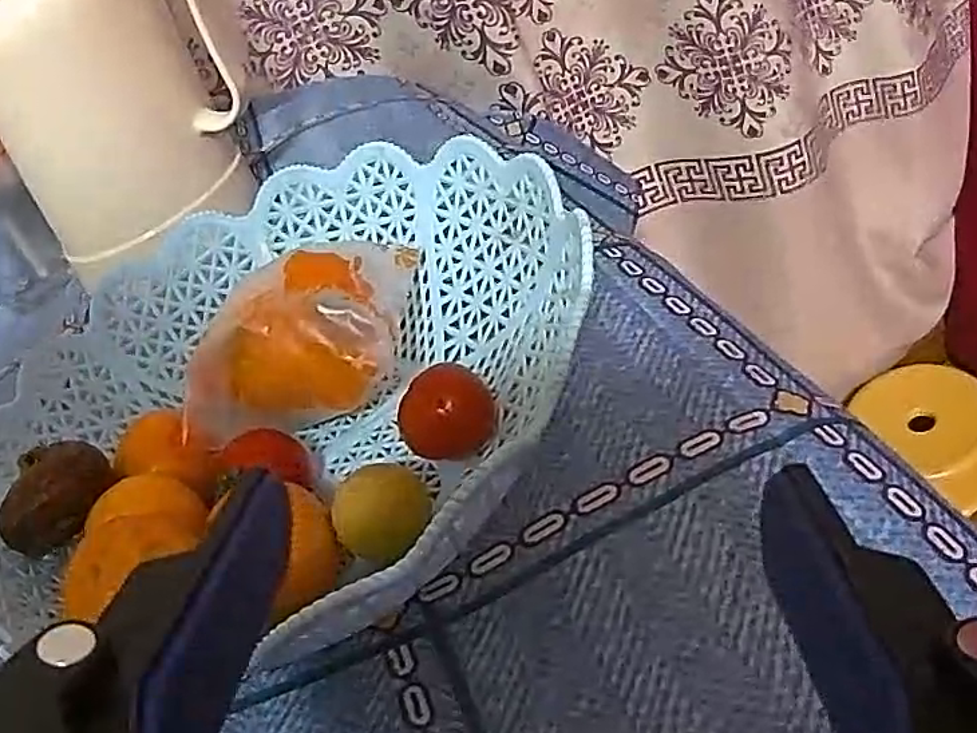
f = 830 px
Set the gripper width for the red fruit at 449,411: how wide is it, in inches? 1.1 in.
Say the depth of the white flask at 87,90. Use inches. 14.8 in.
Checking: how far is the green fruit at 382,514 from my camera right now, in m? 0.199 m.
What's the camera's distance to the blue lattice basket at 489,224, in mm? 271 mm.
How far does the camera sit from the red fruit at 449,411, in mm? 224 mm.
